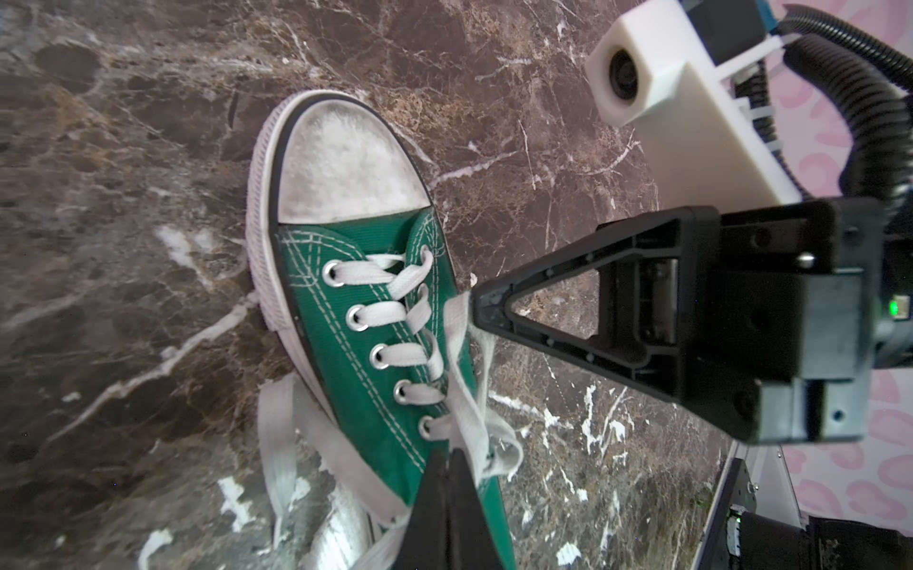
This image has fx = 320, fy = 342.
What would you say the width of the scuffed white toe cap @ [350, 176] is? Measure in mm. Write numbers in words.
Fifty-three millimetres

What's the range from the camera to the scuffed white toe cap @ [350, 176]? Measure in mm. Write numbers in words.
One hundred twenty-six millimetres

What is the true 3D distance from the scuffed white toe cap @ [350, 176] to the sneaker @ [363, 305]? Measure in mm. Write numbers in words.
Forty-eight millimetres

